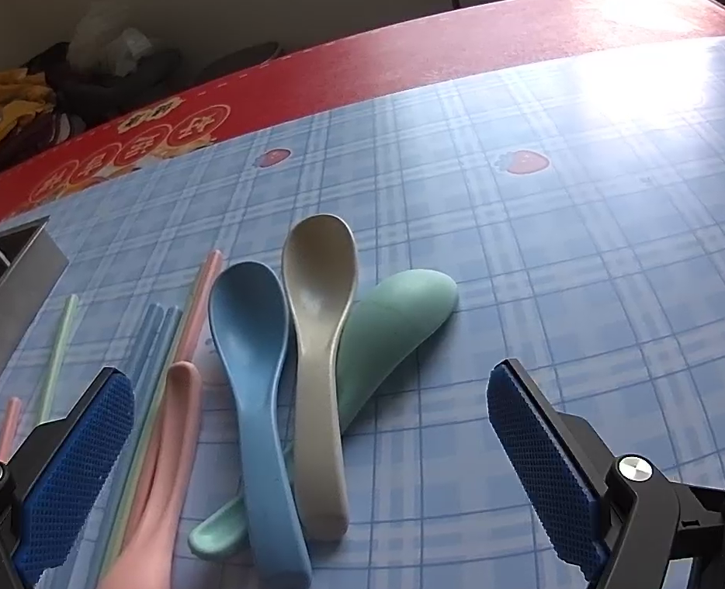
* **the spot at (660, 168) camera depth:** 214 millimetres
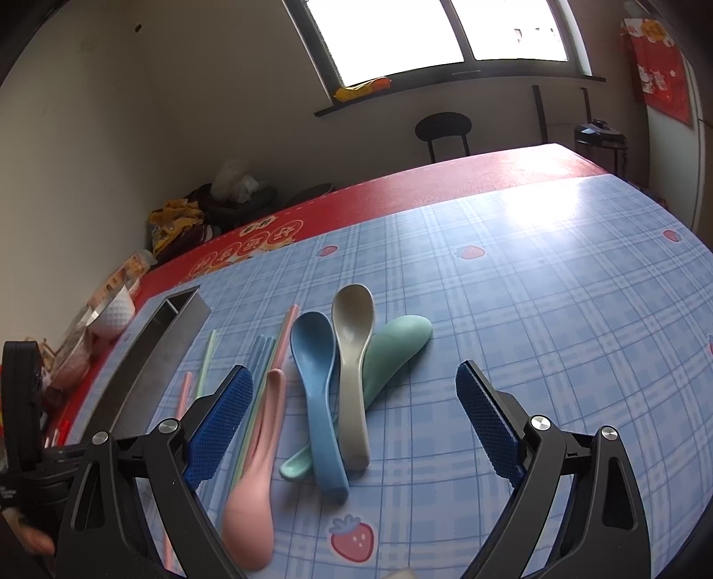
* **the spot at (489, 426) camera depth:** 77 millimetres
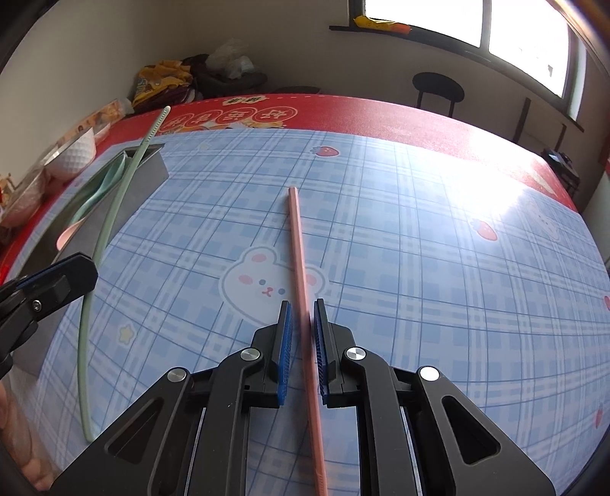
* **the spot at (420, 271) camera depth:** 142 millimetres
